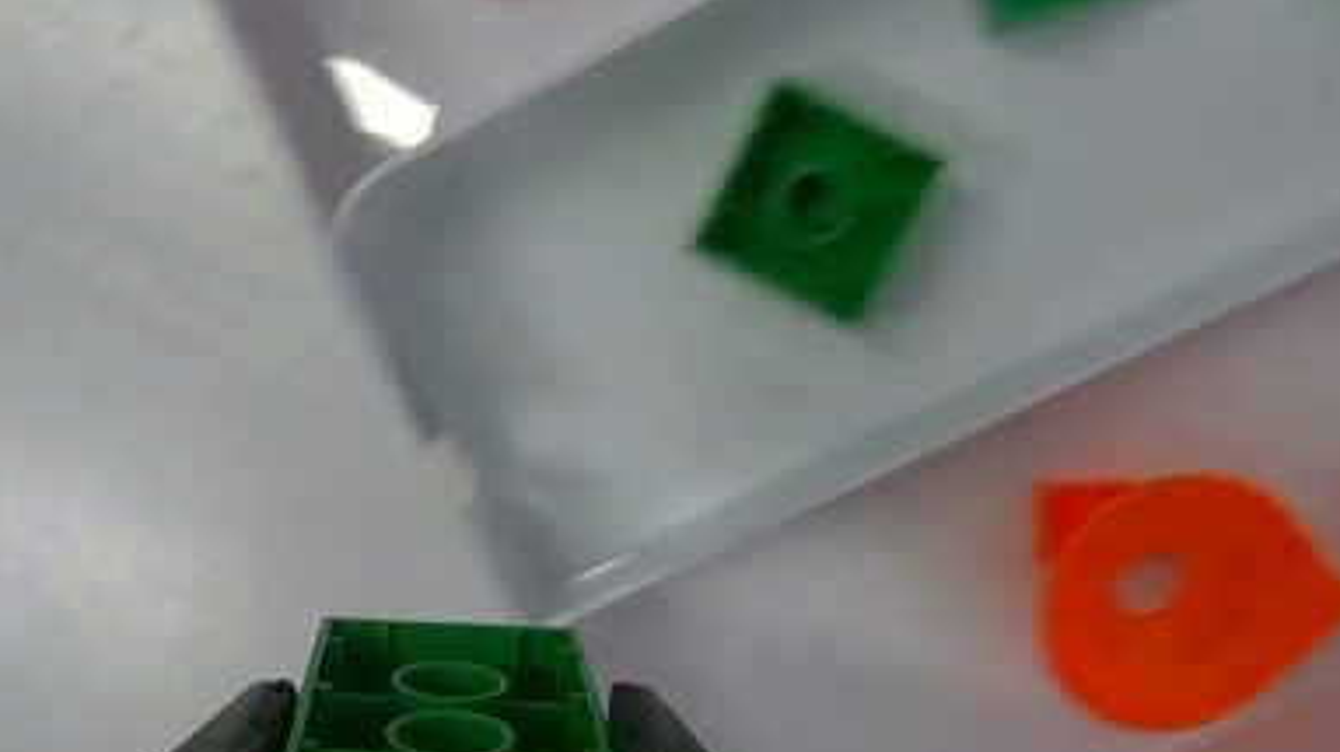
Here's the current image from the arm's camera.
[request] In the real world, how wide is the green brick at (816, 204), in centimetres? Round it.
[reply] About 3 cm.
